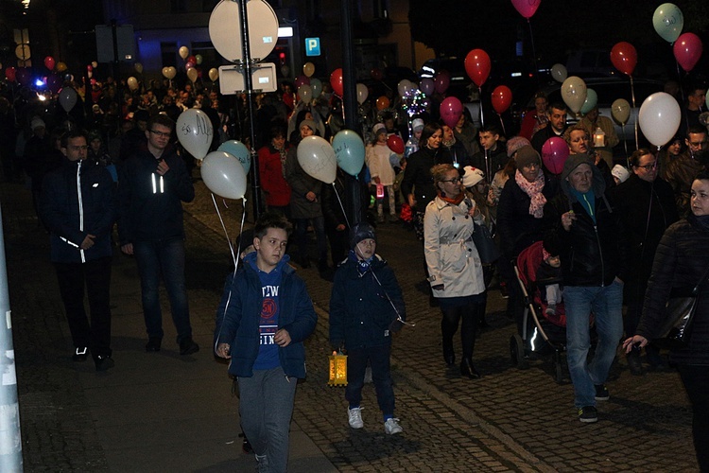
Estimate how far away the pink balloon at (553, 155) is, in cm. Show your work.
Opposite edges: (555, 136), (555, 175)
True span ≈ 35.4 cm
Span in pixels = 175 - 136 = 39 px
Focal length ≈ 1120 px
Depth = focal length * true span / span in pixels = 1120 * 35.4 / 39 = 1016.6 cm
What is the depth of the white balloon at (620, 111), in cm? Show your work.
Opposite edges: (621, 98), (621, 125)
True span ≈ 37.5 cm
Span in pixels = 125 - 98 = 27 px
Depth = focal length * true span / span in pixels = 1120 * 37.5 / 27 = 1555.6 cm
